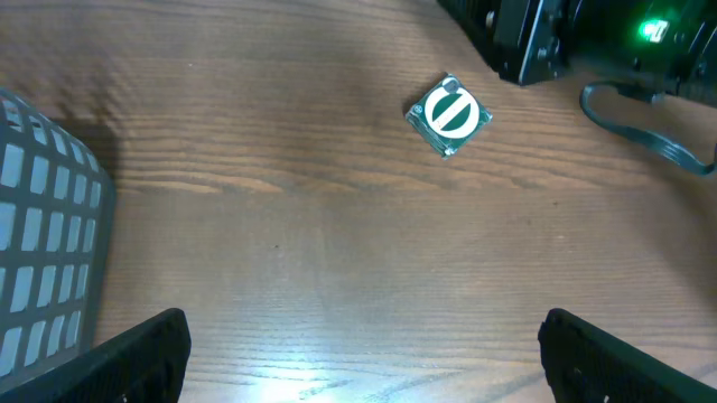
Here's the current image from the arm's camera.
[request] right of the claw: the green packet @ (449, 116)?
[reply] Yes
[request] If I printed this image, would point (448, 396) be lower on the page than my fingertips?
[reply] Yes.
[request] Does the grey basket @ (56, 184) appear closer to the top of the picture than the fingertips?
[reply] Yes.
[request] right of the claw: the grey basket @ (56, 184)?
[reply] No
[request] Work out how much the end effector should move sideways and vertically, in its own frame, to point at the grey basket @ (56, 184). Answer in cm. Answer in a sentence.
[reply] Shift 21.0 centimetres left and 2.5 centimetres down.
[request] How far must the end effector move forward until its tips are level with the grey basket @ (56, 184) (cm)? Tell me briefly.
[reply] 15.7 centimetres from the fingertips.
